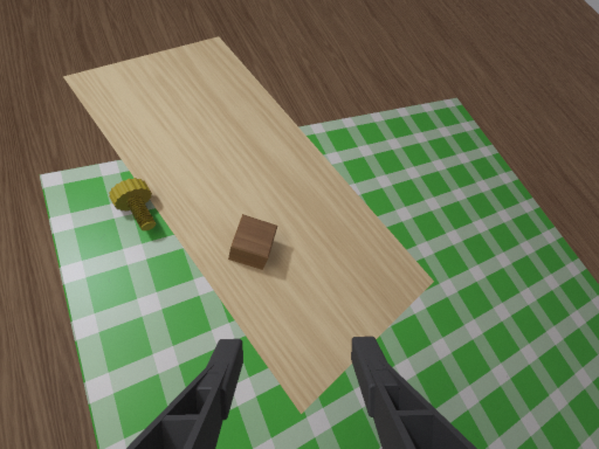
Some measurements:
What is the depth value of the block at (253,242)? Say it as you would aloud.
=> thirty-four centimetres
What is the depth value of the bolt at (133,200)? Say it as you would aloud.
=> thirty-four centimetres
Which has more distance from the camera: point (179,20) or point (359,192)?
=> point (179,20)
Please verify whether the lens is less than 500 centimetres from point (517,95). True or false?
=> true
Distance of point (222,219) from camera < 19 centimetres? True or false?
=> false
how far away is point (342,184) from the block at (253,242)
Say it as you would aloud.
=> seventeen centimetres
